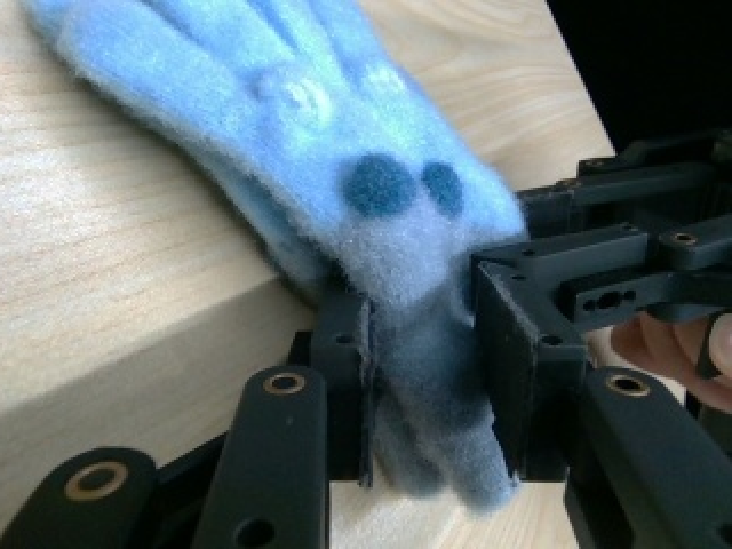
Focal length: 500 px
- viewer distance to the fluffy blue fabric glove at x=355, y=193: 100 millimeters
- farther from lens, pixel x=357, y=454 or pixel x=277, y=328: pixel x=277, y=328
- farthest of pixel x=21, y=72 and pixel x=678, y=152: pixel x=678, y=152
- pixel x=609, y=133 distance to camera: 433 millimeters
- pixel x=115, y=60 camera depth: 83 millimeters
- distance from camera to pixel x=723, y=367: 116 millimeters
